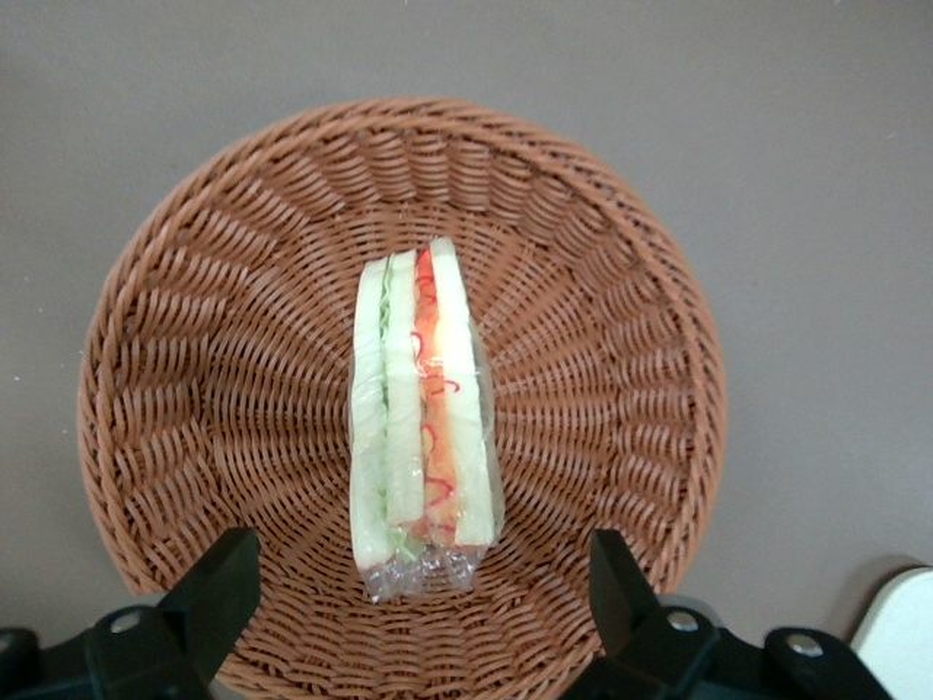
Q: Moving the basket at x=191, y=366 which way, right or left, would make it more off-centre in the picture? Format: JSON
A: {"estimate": "left"}
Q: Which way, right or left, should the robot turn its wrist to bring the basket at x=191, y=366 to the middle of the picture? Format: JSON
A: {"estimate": "left"}
